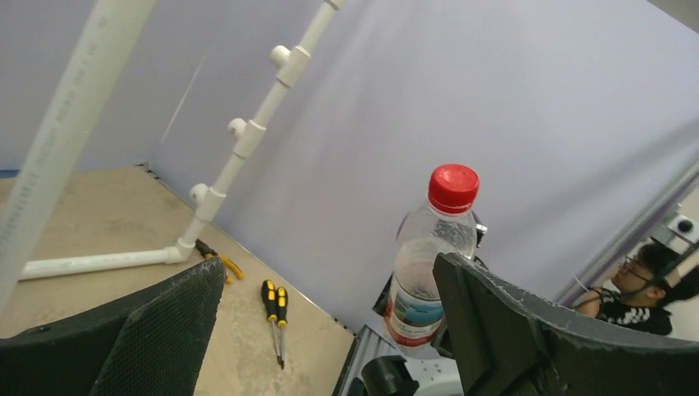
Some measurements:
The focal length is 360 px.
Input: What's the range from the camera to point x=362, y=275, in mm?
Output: 897 millimeters
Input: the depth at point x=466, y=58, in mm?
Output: 757 millimeters
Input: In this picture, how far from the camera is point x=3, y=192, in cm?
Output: 59.8 centimeters
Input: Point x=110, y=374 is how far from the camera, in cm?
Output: 7.4 centimeters
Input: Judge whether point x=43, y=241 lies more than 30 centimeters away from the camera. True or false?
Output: true
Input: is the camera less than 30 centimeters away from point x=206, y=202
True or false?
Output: false
